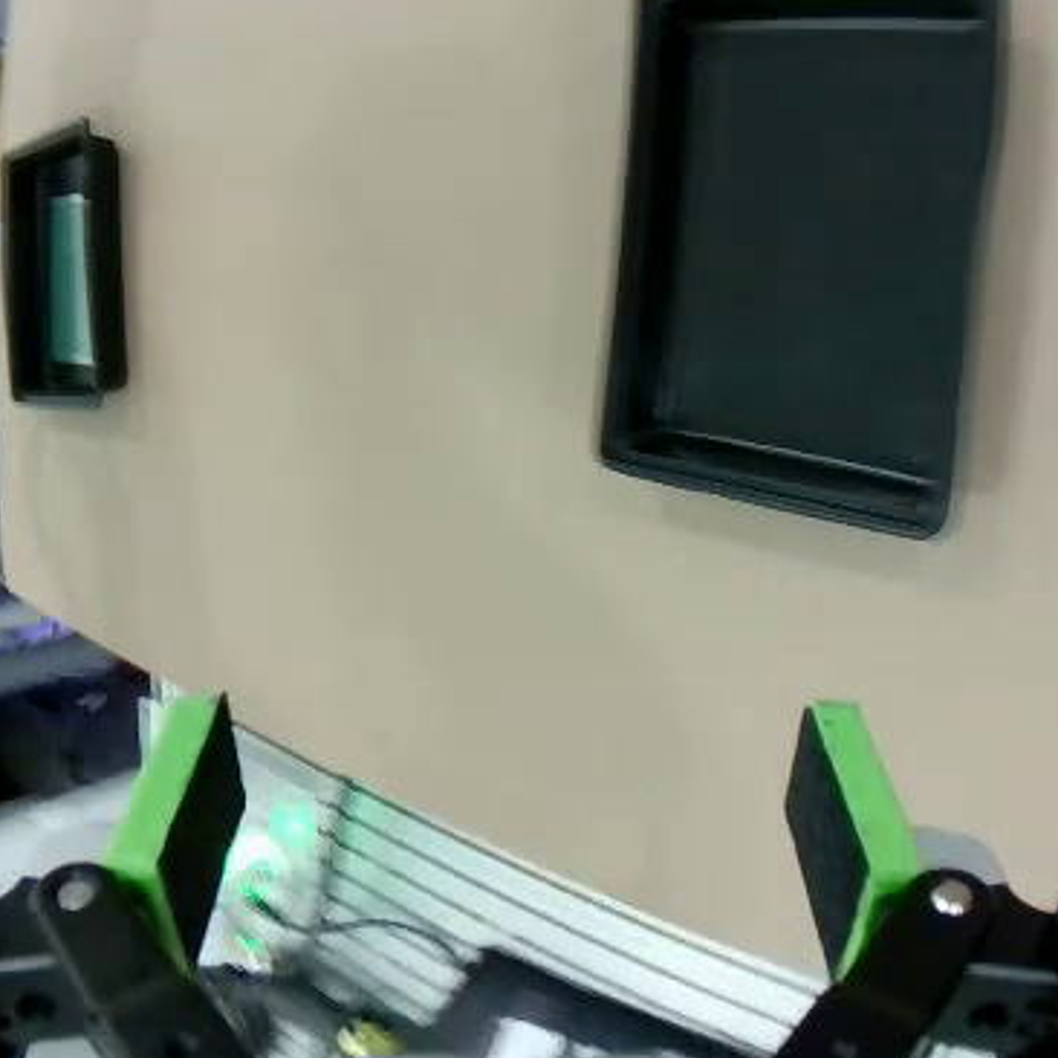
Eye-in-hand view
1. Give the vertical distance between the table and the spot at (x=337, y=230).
~0.000 meters
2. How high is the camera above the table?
~0.363 meters
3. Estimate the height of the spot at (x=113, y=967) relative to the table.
~0.326 meters
